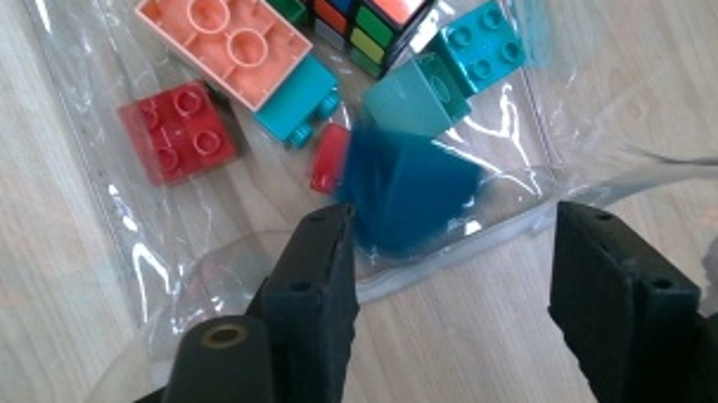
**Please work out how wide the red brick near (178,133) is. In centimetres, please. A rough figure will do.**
Around 3 cm, I'd say.

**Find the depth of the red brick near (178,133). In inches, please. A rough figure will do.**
The camera is 8 in from the red brick near (178,133).

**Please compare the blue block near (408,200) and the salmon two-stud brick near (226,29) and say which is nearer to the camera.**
It looks like the salmon two-stud brick is nearer.

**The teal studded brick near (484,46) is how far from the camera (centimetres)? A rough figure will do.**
The depth is 23 cm.

